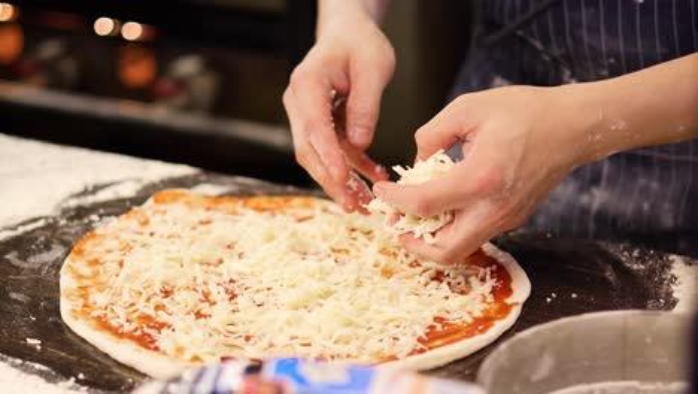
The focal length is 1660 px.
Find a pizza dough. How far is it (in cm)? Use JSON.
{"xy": [275, 288], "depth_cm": 114.0}
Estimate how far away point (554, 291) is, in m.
1.17
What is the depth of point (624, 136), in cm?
112.7
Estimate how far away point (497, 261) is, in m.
1.20
